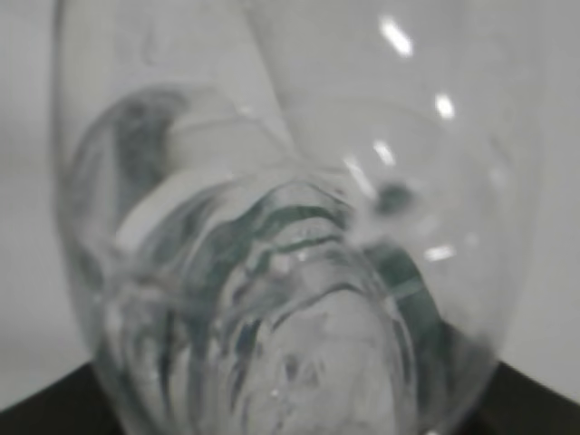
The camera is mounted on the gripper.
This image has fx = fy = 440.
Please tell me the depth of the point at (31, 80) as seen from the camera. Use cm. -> 28.5 centimetres.
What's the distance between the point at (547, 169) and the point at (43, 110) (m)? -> 0.380 metres.
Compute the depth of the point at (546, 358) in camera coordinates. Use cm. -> 37.0 centimetres.
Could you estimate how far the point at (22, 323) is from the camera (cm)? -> 20.9 centimetres.
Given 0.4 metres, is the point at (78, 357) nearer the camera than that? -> Yes.
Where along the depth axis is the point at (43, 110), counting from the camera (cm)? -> 28.1 centimetres.
